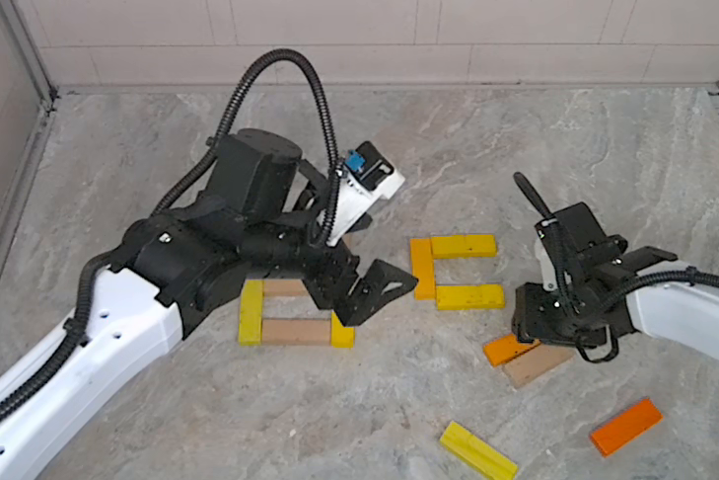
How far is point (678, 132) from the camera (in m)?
1.170
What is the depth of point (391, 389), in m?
0.900
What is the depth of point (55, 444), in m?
0.461
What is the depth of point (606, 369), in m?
0.913
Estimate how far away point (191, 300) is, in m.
0.523
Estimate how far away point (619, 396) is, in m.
0.900
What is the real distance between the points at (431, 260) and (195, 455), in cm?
39.0
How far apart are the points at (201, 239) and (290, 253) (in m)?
0.095
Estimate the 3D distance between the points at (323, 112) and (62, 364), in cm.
28.2
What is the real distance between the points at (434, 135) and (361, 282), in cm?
57.0
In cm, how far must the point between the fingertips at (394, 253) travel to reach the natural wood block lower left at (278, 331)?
28.7
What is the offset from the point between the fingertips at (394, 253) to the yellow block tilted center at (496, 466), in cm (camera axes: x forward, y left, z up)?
8.9, -12.0, -25.4
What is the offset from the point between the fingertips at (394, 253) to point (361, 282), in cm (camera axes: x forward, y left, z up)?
-9.1, 3.3, -1.3
